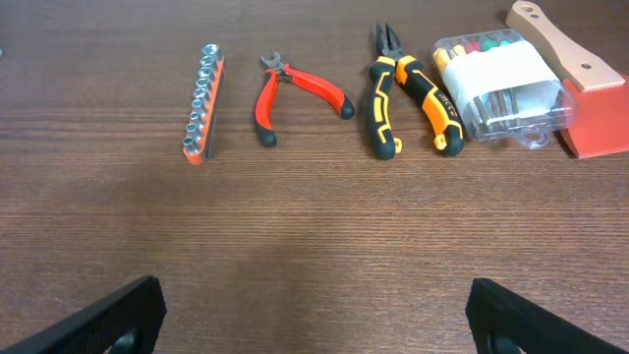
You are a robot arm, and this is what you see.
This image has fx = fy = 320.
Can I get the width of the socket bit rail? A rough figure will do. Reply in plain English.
That'd be about 0.02m.

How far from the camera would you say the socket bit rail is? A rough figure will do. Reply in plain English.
Around 0.26m.

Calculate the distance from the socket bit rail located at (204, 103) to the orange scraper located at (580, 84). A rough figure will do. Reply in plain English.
About 0.30m, straight-line.

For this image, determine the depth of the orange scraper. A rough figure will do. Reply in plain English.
It's about 0.25m away.

